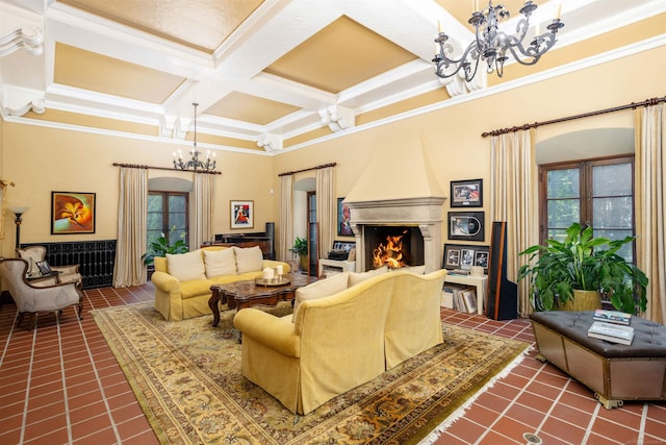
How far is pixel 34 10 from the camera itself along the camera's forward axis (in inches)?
135

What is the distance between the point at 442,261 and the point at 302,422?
3812 mm

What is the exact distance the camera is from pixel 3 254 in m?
5.73

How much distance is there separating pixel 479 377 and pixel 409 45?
3.78 metres

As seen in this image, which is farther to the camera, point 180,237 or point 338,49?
point 180,237

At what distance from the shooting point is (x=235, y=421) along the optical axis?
230 cm

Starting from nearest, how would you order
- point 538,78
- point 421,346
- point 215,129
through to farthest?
point 421,346
point 538,78
point 215,129

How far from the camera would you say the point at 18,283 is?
4.14 m

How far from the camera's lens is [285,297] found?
4137 mm

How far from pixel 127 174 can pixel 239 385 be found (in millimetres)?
5860

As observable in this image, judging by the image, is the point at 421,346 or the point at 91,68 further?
the point at 91,68

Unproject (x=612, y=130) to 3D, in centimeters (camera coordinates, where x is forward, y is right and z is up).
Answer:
(393, 328, 108)

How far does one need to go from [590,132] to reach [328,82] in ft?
12.6

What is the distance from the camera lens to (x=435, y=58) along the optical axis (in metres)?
2.62

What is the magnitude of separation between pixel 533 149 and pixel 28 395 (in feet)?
19.2

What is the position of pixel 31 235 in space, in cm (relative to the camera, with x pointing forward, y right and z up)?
(604, -543, -23)

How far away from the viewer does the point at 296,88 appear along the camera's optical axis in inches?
223

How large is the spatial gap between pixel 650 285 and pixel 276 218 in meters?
7.49

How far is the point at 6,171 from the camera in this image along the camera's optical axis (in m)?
5.79

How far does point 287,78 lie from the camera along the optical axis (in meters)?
5.47

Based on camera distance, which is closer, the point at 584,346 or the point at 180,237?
the point at 584,346

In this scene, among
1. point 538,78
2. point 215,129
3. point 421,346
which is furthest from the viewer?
point 215,129

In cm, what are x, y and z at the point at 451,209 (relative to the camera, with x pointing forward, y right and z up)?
(537, 189, 20)
